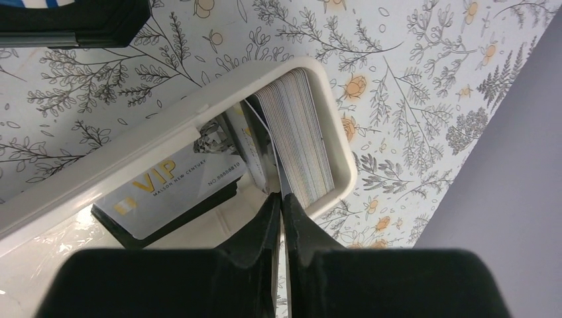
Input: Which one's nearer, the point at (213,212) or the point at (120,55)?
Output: In the comparison between the point at (213,212) and the point at (120,55), the closer to the camera is the point at (120,55).
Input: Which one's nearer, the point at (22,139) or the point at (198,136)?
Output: In the comparison between the point at (22,139) and the point at (198,136), the closer to the camera is the point at (198,136).
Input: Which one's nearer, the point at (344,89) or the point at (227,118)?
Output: In the comparison between the point at (344,89) and the point at (227,118), the closer to the camera is the point at (227,118).
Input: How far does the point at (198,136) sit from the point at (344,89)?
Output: A string stretched from the point at (344,89) to the point at (198,136) would measure 141 mm.
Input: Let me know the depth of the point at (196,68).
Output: In this image, the depth of the point at (196,68) is roughly 175 mm.
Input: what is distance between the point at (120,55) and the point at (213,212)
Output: A straight line from the point at (120,55) to the point at (213,212) would be 117 mm long.
